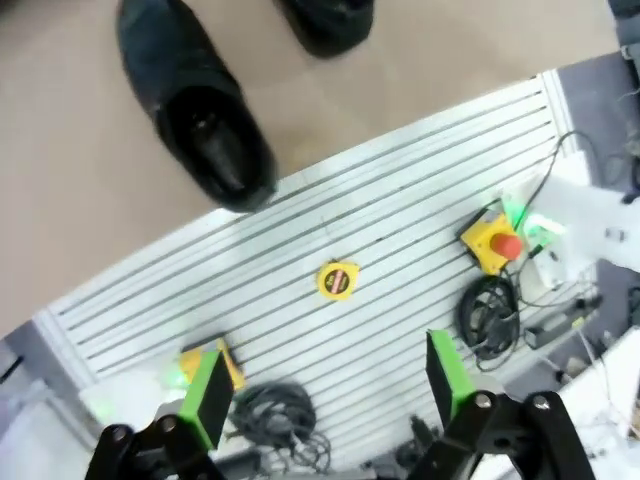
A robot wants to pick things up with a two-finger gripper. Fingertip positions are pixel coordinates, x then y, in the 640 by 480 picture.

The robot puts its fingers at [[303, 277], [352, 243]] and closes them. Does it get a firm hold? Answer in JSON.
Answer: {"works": false, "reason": "slips"}

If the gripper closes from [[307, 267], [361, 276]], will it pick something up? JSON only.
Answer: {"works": true}

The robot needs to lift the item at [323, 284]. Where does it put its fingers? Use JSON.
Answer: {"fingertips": [[312, 290], [361, 259]]}

